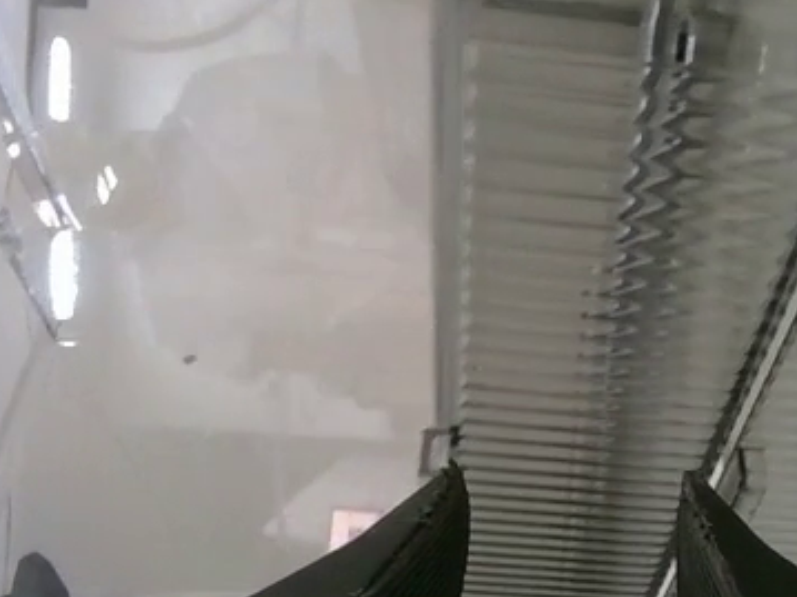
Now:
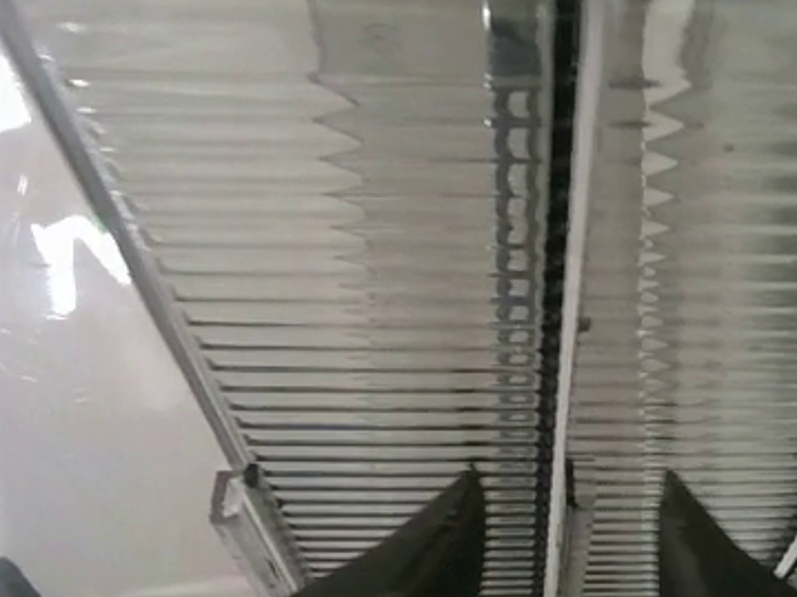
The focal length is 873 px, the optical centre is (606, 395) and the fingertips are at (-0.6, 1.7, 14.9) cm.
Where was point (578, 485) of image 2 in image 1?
[748, 474]
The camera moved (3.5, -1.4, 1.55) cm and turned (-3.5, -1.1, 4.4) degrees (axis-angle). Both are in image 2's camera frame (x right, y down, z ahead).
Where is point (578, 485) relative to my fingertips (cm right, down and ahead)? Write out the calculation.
Same point in image 1: (748, 474)
Lens distortion: small
With the camera's turn undone = (748, 474) rotated by (3.5, 1.1, -4.4) degrees = (768, 409)
Parallax in x = 768 − 578 = 190 px
Pixels from centre = 768 − 606 = 162 px
Depth = (focal length × move right − pixels from centre × move ahead) / parallax = (873 × 3.5 − 162 × 1.55) / 190 = (3055.5 − 251.1) / 190 = 2804.4 / 190 = 14.8 cm
Right of the camera = (x − centre x) × depth / focal length = (578 − 606) × 14.8 / 873 = -0.5 cm
Down from the camera = (y − centre y) × depth / focal length = (485 − 395) × 14.8 / 873 = 1.5 cm
From the fingertips = (right, down, depth) − fingertips = (-0.5, 1.5, 14.8) − (-0.6, 1.7, 14.9) = (0.1, -0.2, -0.1) cm
If I closed now, would that point be between the fingertips? yes
